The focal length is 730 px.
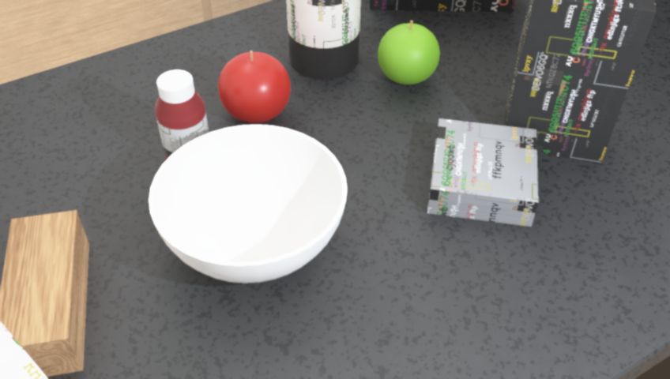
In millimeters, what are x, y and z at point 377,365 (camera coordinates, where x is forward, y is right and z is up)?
(532, 31, -128)

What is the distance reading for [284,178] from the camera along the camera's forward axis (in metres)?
0.637

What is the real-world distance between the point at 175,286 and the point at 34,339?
11.7 cm

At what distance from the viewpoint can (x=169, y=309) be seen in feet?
1.856

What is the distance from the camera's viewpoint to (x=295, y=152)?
2.057ft

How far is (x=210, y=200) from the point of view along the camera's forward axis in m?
0.628

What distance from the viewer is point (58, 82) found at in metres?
0.767

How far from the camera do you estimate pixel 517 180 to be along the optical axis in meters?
0.621

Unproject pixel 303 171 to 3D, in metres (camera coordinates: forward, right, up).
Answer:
(0.628, -0.027, 0.015)

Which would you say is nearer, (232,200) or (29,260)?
(29,260)

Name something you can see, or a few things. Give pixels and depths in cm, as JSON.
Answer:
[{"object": "box", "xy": [484, 172], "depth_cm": 62.8}, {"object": "block", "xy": [47, 290], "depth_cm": 52.6}, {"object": "bottle", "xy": [178, 110], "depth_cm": 62.3}, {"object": "bowl", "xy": [248, 202], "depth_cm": 63.8}]

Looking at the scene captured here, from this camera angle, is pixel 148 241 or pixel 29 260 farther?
pixel 148 241

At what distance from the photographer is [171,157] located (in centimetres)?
59.5

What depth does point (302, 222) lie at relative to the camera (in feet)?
2.036

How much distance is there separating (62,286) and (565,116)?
0.446 m

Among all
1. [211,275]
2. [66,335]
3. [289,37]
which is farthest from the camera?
[289,37]

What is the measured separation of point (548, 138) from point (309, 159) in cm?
22.8

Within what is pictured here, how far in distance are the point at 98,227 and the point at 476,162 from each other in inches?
13.08
